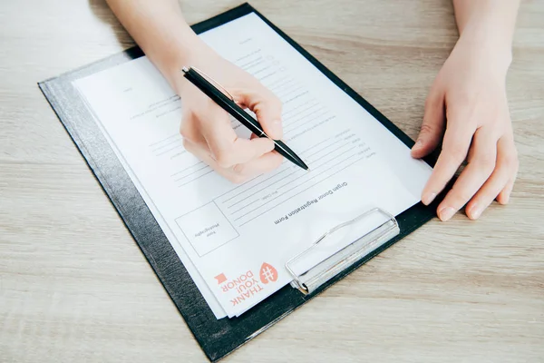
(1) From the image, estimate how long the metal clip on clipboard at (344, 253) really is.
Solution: approximately 9.1cm
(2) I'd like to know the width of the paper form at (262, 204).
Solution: approximately 23.3cm
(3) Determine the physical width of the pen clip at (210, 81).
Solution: approximately 0.3cm
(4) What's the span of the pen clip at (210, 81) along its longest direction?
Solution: approximately 5.0cm
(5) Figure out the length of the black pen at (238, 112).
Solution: approximately 12.4cm
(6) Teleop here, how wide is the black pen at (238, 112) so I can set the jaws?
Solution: approximately 0.9cm
